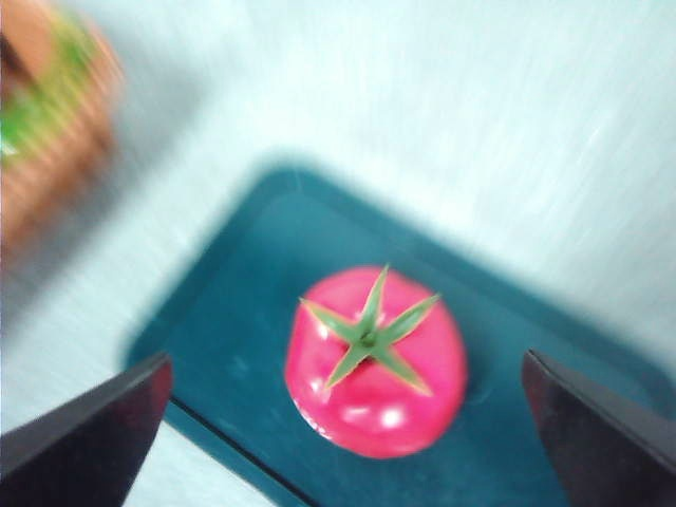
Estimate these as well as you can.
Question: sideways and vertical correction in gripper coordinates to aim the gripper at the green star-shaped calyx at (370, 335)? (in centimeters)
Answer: right 0.9 centimeters, down 2.6 centimeters

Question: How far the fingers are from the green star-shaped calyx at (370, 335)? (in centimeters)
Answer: 6.5 centimeters

